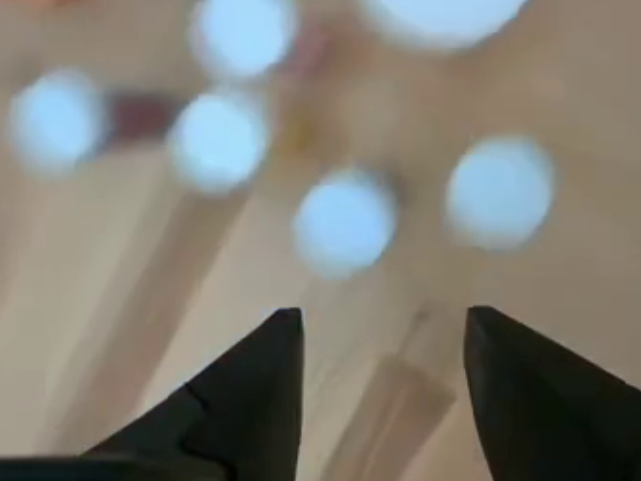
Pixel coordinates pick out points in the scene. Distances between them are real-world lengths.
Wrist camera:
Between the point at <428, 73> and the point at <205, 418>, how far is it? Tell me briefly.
Best guess: 17.6 centimetres.
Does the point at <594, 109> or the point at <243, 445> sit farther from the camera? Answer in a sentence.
The point at <594, 109> is deeper.
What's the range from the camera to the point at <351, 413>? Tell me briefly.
Approximately 29.8 centimetres.
